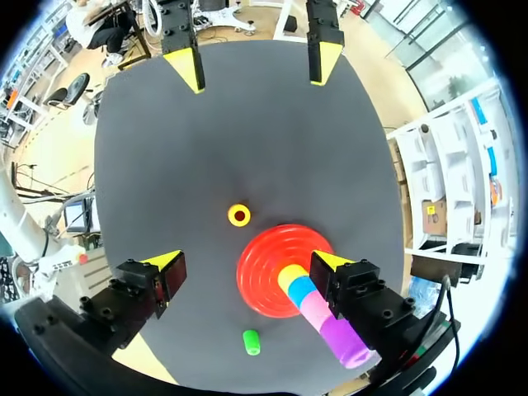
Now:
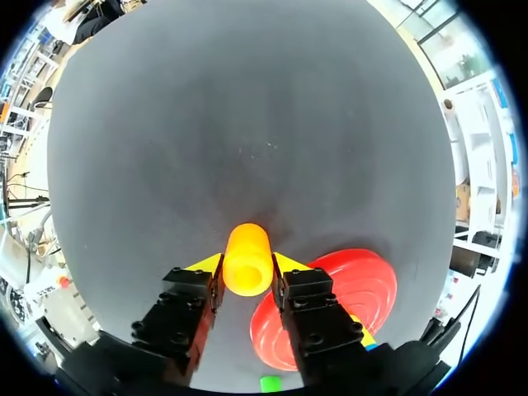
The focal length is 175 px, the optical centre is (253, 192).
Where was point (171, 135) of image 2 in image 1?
[204, 159]
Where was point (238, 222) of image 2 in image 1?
[231, 204]
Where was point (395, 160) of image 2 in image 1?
[326, 177]
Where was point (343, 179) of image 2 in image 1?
[289, 186]
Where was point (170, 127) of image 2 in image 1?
[204, 155]
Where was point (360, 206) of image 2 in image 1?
[299, 201]
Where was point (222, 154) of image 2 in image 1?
[230, 171]
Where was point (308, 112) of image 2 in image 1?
[272, 152]
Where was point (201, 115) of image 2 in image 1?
[220, 151]
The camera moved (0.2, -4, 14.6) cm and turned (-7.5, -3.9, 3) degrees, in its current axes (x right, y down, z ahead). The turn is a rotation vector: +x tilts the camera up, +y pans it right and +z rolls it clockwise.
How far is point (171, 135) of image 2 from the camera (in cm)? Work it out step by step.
Same point in image 1: (204, 159)
Lens distortion: too large to triangulate
Depth: about 12.5 cm
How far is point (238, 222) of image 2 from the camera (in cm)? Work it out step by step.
Same point in image 1: (231, 204)
Lens distortion: small
Without the rotation = (231, 204) rotated by (7.5, 3.9, -3) degrees = (243, 182)
Disparity in y = 182 - 222 = -40 px
Pixels from centre = 182 - 192 = -10 px
Depth = (focal length * move down - pixels from centre * move ahead) / disparity = (175 * (-4) - (-10) * 14.6) / (-40) = (-700 - (-146)) / (-40) = -554 / (-40) = 13.8 cm
